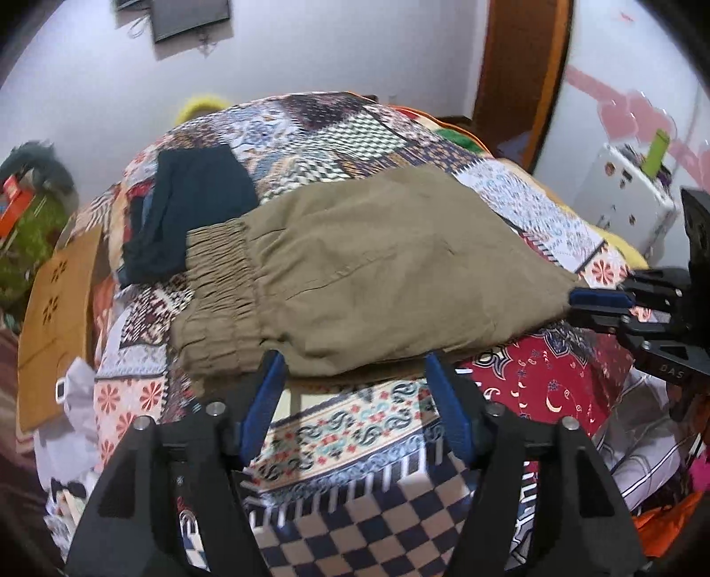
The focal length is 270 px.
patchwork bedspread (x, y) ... x=355, y=444
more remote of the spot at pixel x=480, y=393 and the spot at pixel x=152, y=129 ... the spot at pixel x=152, y=129
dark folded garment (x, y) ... x=195, y=200
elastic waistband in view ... true
